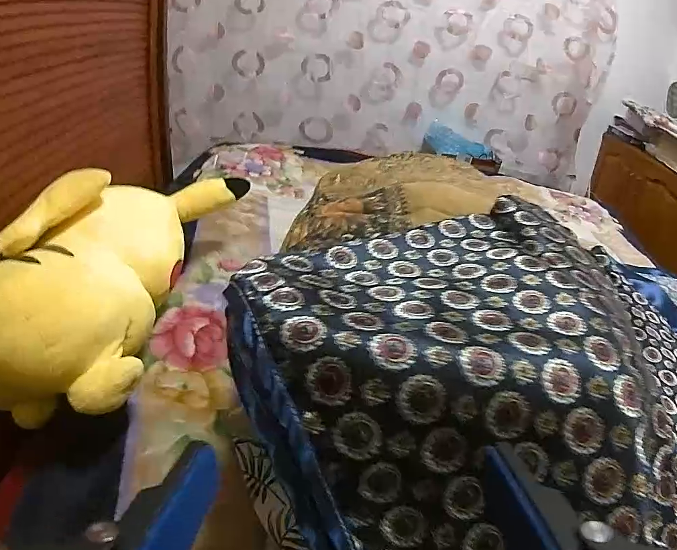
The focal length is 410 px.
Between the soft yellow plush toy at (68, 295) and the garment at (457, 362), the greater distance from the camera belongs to the soft yellow plush toy.
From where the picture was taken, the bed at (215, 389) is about 44.8 cm away.
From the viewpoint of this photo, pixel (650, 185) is 152.2 cm away.
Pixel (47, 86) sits 51.3 cm from the camera.
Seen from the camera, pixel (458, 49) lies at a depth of 169.8 cm.
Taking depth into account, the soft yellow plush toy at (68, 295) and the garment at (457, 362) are 39.4 cm apart.
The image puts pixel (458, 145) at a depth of 184.4 cm.
